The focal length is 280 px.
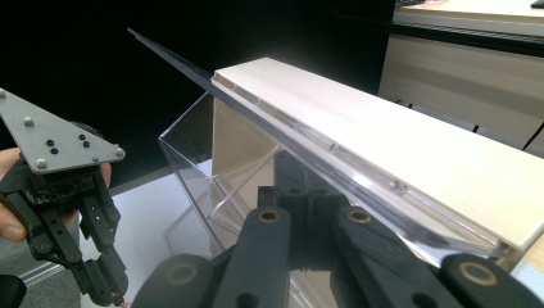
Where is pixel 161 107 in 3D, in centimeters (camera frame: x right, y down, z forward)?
(-42.5, -17.9, 107.1)

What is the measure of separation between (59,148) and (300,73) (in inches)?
7.89

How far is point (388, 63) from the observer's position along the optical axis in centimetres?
170.2

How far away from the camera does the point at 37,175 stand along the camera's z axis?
8.33 inches

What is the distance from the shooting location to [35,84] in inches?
32.59

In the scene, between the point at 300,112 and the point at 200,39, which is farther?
the point at 200,39

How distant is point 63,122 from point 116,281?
0.440 feet

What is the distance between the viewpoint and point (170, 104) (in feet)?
3.56

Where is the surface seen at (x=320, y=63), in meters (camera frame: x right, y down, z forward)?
(0.240, -0.445, 1.374)

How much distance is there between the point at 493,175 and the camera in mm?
126

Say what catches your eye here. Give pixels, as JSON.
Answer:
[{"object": "box lid", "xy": [268, 118]}]

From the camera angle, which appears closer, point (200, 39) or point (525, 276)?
point (525, 276)

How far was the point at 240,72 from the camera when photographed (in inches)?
10.78

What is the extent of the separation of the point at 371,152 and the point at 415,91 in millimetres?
1718

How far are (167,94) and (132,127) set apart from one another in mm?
181

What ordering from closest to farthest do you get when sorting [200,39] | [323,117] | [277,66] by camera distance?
[323,117], [277,66], [200,39]

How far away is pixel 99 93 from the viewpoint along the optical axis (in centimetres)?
93.1

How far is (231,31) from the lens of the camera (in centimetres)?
108.1
